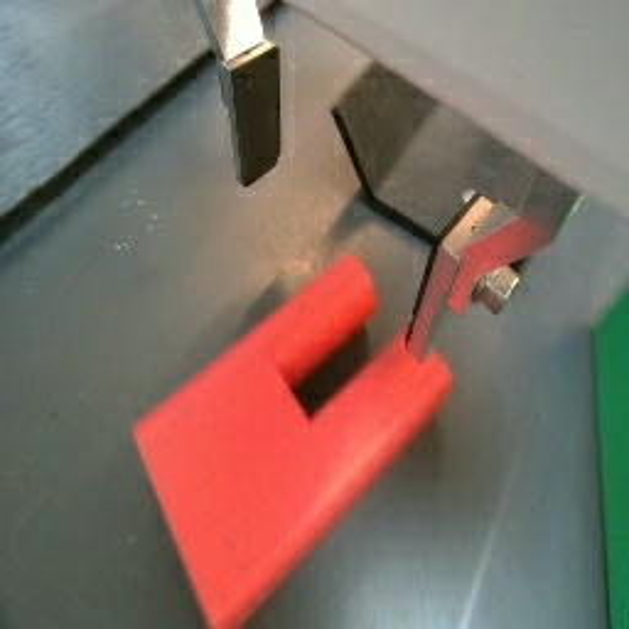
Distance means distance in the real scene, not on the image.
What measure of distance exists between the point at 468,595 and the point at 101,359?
162 mm

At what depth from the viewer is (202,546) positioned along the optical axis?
0.379 feet

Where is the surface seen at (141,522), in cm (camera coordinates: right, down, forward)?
(-6.1, 5.7, 14.1)

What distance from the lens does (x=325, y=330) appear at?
153 mm

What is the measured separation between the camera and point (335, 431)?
0.131 metres

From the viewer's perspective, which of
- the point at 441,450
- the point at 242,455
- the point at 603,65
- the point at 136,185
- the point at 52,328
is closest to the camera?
the point at 603,65

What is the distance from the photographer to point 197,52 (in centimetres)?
26.0

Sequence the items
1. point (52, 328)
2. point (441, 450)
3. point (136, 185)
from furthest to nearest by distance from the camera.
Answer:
point (136, 185) → point (52, 328) → point (441, 450)

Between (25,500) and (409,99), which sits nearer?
(25,500)

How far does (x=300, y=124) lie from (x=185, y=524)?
0.191 metres

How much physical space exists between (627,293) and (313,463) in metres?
0.139

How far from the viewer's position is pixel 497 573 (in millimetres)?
133

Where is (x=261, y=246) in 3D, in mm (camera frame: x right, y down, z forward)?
(-24, -27, 199)

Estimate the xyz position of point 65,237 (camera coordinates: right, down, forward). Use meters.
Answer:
(-0.129, -0.032, 0.203)

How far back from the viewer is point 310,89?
260 mm

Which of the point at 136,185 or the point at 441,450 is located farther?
the point at 136,185

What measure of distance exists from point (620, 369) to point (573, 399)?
0.019 m

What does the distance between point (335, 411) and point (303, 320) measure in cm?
3.1

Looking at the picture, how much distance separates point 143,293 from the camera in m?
0.187

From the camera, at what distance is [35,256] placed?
0.197m

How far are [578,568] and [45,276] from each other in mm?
248

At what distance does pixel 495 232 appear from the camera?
9.0 cm

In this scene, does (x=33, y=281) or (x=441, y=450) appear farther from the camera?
(x=33, y=281)
